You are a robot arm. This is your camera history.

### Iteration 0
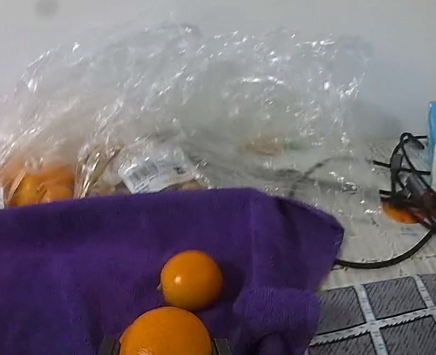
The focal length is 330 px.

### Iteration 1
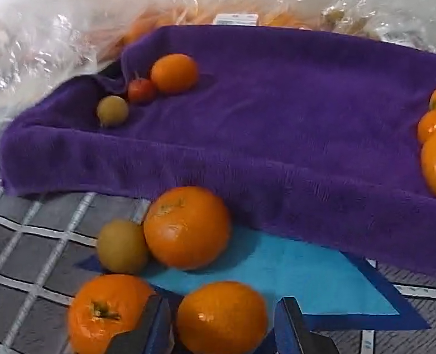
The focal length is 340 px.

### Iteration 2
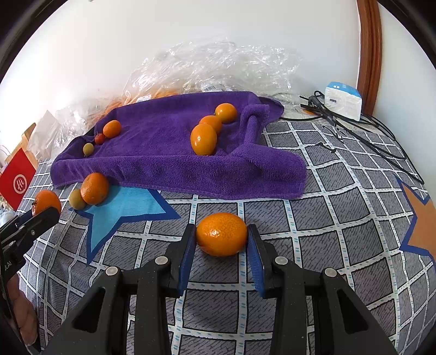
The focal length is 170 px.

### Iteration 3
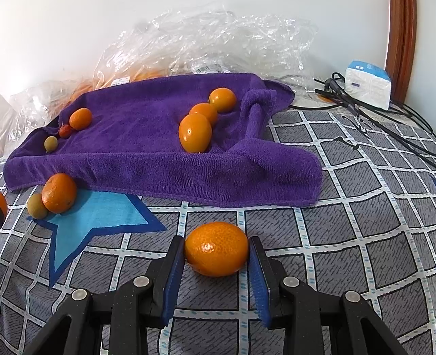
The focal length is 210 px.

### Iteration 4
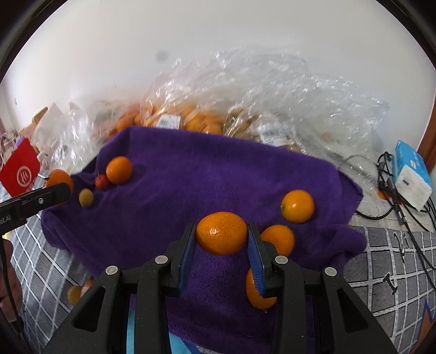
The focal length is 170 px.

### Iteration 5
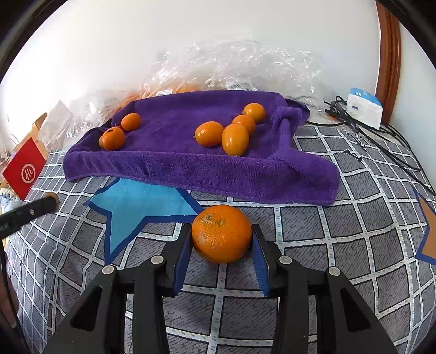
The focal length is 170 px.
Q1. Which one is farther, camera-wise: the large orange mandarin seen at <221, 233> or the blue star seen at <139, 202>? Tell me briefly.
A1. The blue star is further.

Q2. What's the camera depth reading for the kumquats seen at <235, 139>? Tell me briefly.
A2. That's 17.4 centimeters.

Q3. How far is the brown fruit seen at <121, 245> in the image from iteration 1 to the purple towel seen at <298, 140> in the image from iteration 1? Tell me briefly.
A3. Looks like 13.1 centimeters.

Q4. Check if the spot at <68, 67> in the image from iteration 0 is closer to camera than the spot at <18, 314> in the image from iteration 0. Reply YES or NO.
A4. NO

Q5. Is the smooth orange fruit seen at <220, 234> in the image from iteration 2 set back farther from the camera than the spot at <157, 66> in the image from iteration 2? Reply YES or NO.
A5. NO

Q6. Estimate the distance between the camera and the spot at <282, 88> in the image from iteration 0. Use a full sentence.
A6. The spot at <282, 88> in the image from iteration 0 sits about 28.4 centimeters away.

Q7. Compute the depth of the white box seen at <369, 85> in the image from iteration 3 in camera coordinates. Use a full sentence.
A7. The camera is 26.2 centimeters from the white box seen at <369, 85> in the image from iteration 3.

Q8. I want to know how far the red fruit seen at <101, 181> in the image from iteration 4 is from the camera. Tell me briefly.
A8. Approximately 18.9 centimeters.

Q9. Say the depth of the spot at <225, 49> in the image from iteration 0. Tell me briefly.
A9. Maybe 28.0 centimeters.

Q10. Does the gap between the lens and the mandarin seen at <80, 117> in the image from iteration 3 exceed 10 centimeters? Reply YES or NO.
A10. YES

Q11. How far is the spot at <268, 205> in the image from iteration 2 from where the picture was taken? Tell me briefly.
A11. Estimated at 14.5 centimeters.

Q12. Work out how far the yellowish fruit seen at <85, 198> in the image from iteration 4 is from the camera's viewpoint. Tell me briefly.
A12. The depth is 16.9 centimeters.

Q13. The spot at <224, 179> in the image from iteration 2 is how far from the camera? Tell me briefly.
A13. Depth: 14.6 centimeters.

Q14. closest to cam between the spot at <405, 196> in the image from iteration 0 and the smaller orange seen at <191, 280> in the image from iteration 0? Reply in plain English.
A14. Should be the smaller orange seen at <191, 280> in the image from iteration 0.

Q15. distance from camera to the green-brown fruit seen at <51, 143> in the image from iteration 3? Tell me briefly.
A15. 23.6 centimeters.

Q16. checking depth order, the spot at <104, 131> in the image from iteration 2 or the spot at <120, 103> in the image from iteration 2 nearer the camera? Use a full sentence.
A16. The nearer one is the spot at <104, 131> in the image from iteration 2.

